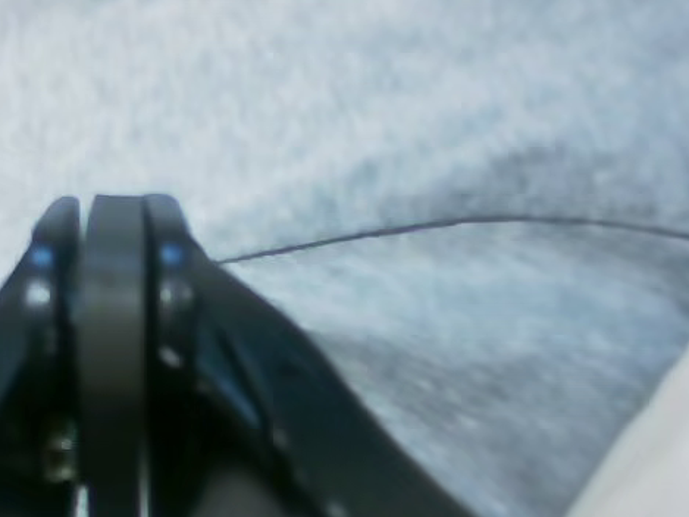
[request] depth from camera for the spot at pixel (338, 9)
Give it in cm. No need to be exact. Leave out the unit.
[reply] 24
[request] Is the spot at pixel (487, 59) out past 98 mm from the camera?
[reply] Yes.
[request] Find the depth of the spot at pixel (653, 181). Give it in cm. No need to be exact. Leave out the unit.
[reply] 24
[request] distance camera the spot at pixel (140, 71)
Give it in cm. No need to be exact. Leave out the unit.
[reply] 23
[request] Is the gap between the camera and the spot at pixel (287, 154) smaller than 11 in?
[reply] Yes.
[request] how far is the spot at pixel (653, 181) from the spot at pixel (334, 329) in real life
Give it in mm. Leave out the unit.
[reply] 95
